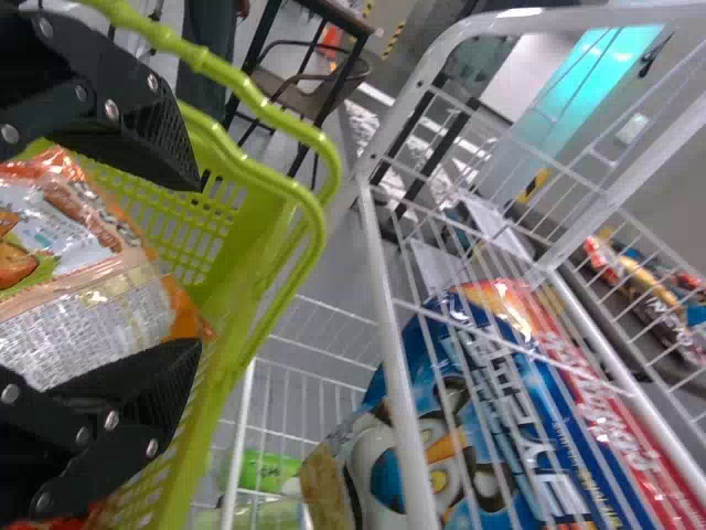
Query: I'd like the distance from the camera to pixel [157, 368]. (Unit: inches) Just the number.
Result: 5.4
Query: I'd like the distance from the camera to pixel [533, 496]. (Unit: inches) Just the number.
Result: 11.7
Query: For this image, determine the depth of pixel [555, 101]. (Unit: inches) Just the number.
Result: 87.6
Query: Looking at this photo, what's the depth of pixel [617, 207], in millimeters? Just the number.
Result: 449
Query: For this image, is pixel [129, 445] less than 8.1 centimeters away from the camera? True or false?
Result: false
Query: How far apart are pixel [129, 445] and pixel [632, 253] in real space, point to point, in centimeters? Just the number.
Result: 175.4
